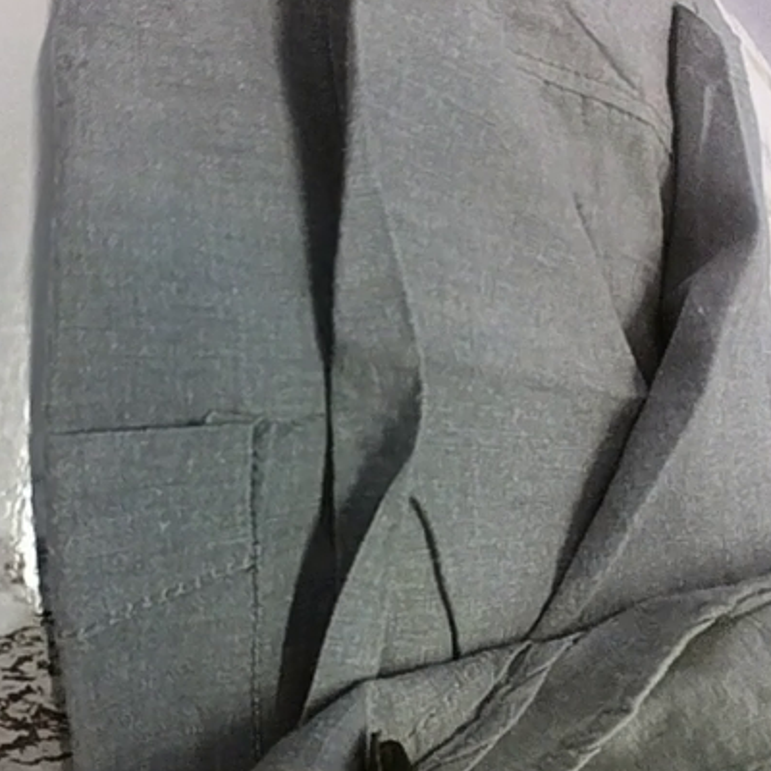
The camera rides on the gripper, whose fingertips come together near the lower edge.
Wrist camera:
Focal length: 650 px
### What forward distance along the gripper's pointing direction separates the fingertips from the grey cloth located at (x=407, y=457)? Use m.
0.043

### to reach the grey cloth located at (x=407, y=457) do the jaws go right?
Yes.

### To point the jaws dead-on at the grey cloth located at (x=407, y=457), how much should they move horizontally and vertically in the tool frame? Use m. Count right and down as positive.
(0.010, -0.033)

